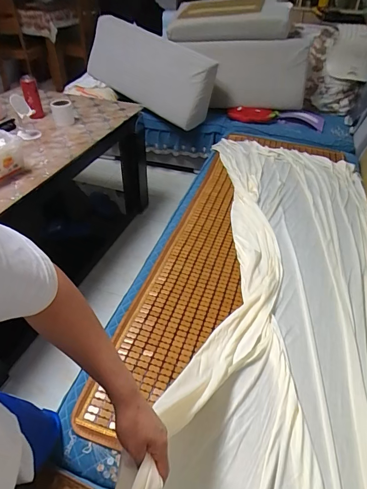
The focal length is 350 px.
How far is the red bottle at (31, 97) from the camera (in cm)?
148.9
